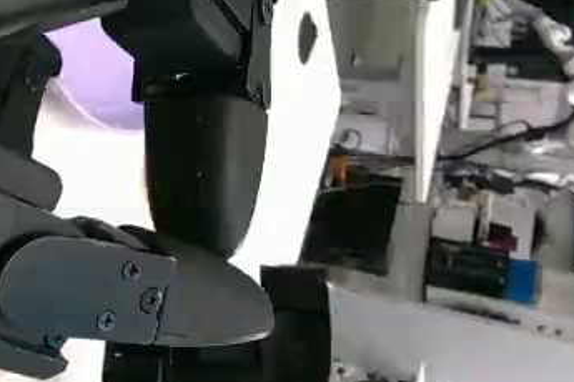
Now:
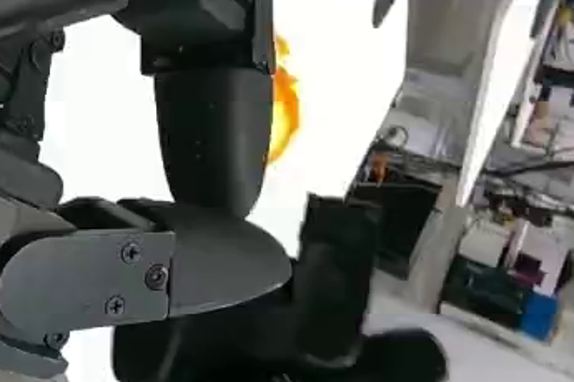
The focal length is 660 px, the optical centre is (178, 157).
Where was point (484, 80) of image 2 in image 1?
[419, 78]
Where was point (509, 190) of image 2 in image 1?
[467, 170]
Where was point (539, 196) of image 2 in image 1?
[495, 172]
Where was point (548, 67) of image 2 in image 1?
[478, 47]
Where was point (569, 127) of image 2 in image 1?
[511, 94]
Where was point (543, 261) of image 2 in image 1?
[513, 227]
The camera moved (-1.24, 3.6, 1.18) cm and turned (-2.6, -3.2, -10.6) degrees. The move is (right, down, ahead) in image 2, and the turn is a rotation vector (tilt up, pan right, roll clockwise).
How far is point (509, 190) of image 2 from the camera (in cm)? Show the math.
Match in image 1: (467, 170)
Lens distortion: small
Corrected for the turn = (467, 170) rotated by (2.6, 3.2, 10.6) degrees = (507, 198)
Parallax in y = 198 - 190 = 8 px, too small to triangulate
Depth by eye ≈ 286.9 cm
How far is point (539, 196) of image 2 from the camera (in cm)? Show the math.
Match in image 1: (495, 172)
Lens distortion: small
Corrected for the turn = (495, 172) rotated by (2.6, 3.2, 10.6) degrees = (535, 205)
Parallax in y = 205 - 196 = 9 px, too small to triangulate
Depth by eye ≈ 273.7 cm
